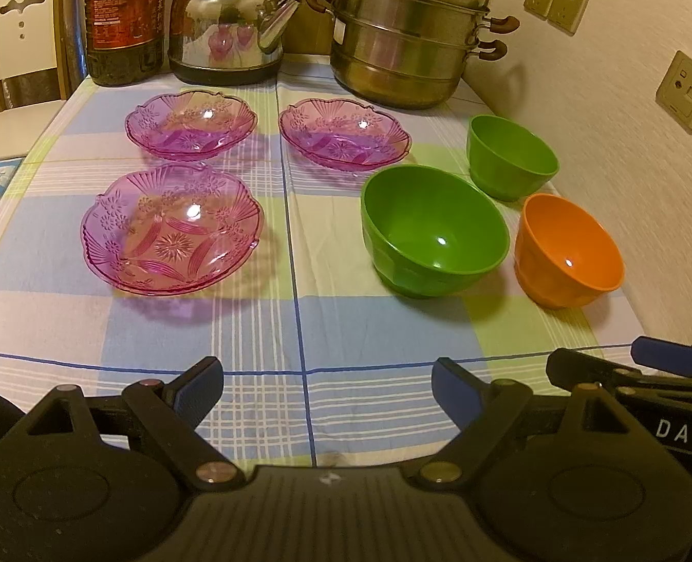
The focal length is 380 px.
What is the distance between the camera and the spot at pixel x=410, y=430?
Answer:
29.8 centimeters
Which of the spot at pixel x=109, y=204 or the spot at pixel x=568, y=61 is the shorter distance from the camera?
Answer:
The spot at pixel x=109, y=204
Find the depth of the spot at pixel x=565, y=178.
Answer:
57.7 centimeters
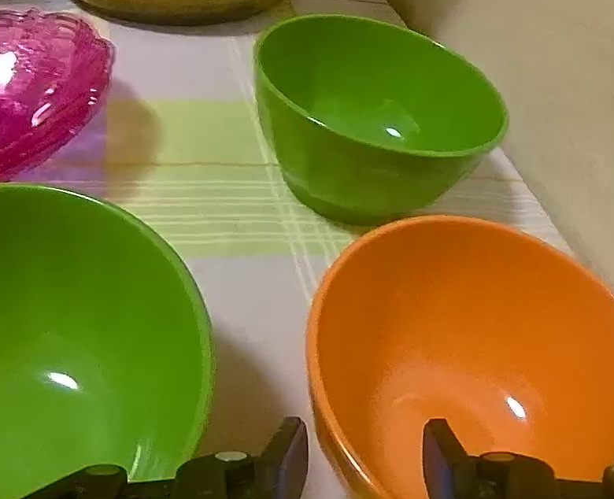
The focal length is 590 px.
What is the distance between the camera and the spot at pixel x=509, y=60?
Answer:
44.4 centimeters
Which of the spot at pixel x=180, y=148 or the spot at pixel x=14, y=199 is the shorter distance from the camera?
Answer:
The spot at pixel x=14, y=199
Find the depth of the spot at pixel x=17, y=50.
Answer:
34.8 centimeters
